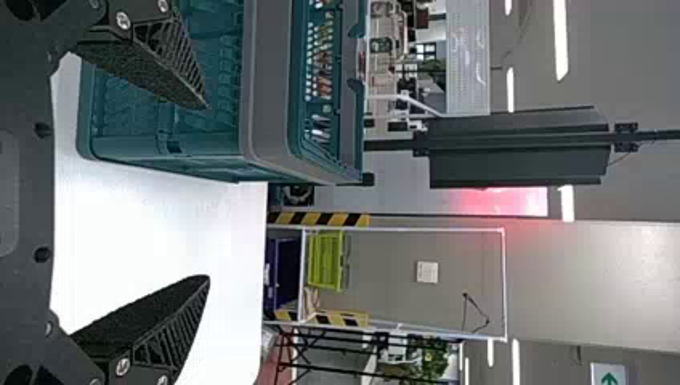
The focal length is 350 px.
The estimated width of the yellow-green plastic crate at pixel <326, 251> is 21 cm.
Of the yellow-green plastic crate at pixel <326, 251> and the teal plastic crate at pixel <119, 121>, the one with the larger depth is the yellow-green plastic crate.
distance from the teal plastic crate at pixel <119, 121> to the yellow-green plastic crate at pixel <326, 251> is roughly 170 cm
